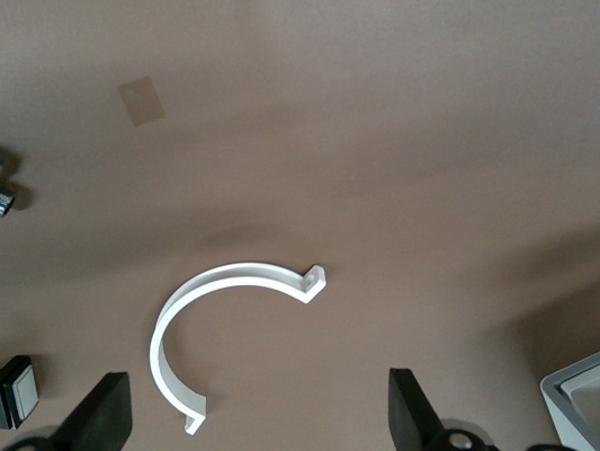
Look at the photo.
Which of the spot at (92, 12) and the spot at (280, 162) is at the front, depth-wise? The spot at (92, 12), by the look of it.
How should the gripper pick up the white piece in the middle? Close the fingers gently across its thin band so that it doesn't bend or slip.
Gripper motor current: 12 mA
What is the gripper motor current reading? The gripper motor current is 12 mA.
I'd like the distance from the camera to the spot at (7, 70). Depth: 27.7 centimeters.
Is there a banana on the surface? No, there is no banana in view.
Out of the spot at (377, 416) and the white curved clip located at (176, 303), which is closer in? The white curved clip located at (176, 303), by the look of it.
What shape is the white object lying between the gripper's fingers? It is a curved arc, like an open letter C.
